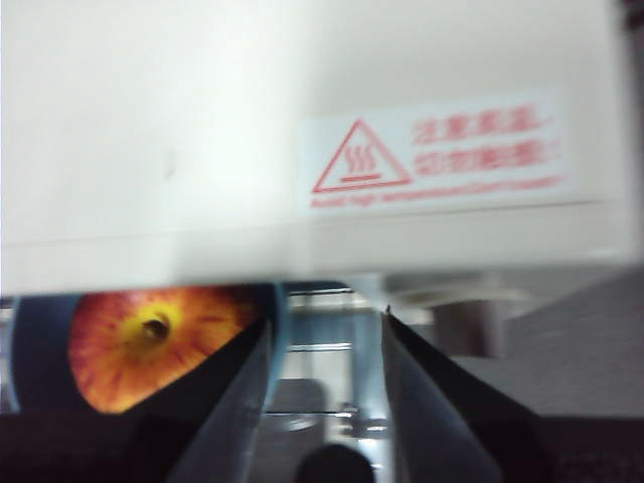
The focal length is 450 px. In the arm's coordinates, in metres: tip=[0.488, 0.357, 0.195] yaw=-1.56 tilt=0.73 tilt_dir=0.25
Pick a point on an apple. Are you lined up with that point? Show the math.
Apple: at (135, 339)
Going straight down, the gripper lands at: (329, 327)
Offset right in the image ~ -0.074 m
Offset up in the image ~ 0.000 m
Image right, in the arm's axes = (cos(yaw), sin(yaw)) = (cos(-1.56), sin(-1.56)) = (0.011, -1.000)
Image up, in the arm's axes = (-sin(yaw), cos(yaw)) = (1.000, 0.011)
Move = offset right * image right + offset up * image up = -0.074 * (0.011, -1.000) + 0.000 * (1.000, 0.011) = (-0.001, 0.074) m
Target = tip + move = (0.488, 0.357) + (-0.001, 0.074) = (0.487, 0.431) m
Distance to move = sqrt((-0.001)**2 + 0.074**2) = 0.074 m
Lined up (within 0.02 m)? 0.074 >= 0.02, so no
